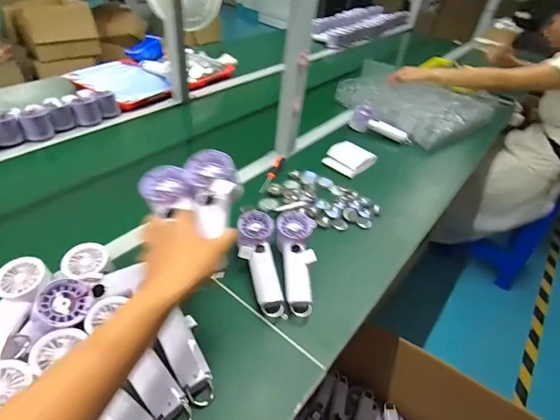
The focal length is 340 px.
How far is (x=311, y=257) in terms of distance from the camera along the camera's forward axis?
1.937 ft

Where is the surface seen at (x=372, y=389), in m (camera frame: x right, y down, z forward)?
(0.277, 0.537, 1.017)

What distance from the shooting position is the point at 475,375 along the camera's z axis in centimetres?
134.1

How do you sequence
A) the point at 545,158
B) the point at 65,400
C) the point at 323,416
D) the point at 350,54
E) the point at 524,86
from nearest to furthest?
the point at 65,400, the point at 323,416, the point at 524,86, the point at 545,158, the point at 350,54

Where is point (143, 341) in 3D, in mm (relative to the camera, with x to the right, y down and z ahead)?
(-127, 122, 315)

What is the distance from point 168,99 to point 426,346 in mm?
1416

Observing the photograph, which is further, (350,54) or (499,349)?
(350,54)

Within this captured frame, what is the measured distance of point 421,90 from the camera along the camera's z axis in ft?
3.818

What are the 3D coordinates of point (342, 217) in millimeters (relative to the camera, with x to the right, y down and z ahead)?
(135, 17, 732)

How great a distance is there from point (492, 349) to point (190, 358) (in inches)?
52.83

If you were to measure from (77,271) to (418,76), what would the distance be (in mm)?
1191

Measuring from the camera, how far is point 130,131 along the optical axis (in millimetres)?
1011

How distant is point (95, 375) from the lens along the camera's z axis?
0.908 ft

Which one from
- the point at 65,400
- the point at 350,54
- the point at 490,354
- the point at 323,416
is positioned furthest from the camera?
the point at 350,54

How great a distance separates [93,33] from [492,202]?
261.3cm

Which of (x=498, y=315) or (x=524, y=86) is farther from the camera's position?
(x=498, y=315)

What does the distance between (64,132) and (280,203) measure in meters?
0.613

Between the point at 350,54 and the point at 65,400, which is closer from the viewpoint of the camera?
the point at 65,400

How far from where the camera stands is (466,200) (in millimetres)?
1339

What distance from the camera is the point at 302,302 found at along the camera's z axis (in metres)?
0.553

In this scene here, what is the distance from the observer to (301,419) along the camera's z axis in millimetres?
931

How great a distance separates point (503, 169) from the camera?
4.281ft

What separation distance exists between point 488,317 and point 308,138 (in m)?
1.123
